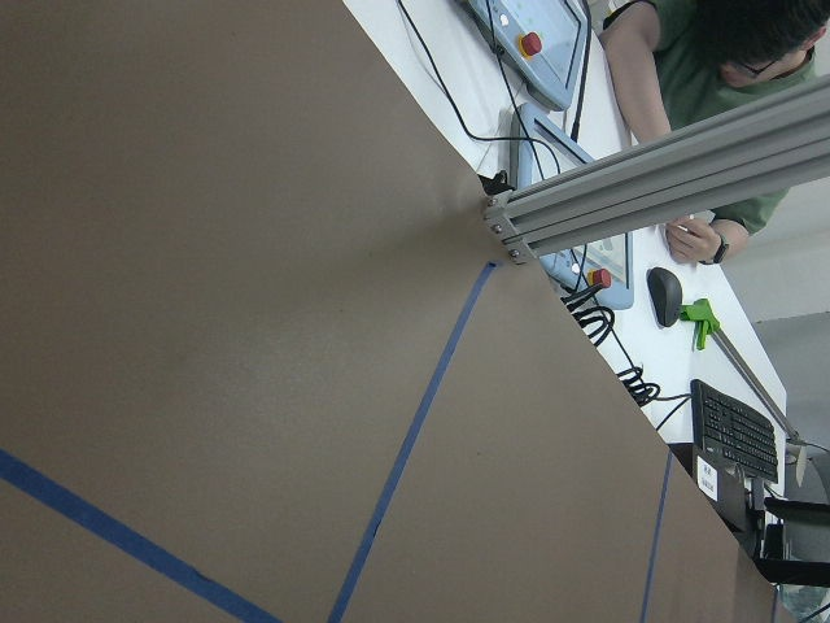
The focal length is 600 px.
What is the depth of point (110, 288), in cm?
31.6
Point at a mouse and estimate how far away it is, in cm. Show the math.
Location: (664, 284)
Opposite edges: (659, 267), (674, 322)
Size in pixels = sqrt((674 - 659)**2 + (322 - 267)**2) = 57 px
Actual size ~ 10.2 cm
Distance = focal length * actual size / size in pixels = 600 * 10.2 / 57 = 107.4 cm
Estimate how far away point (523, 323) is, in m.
0.583
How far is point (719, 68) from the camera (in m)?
1.181
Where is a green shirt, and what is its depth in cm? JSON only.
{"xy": [695, 94], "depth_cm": 123.9}
